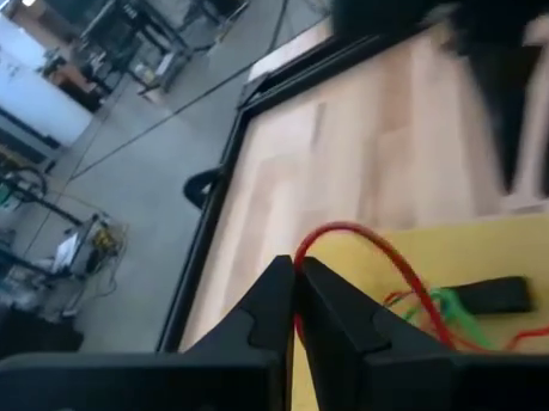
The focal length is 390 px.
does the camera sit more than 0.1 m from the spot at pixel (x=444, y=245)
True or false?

true

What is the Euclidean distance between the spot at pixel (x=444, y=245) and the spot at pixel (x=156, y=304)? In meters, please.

2.04

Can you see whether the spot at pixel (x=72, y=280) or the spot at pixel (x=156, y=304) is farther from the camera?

spot at pixel (x=72, y=280)

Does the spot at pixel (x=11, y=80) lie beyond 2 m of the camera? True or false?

true

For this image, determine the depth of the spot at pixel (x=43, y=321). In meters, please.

2.25

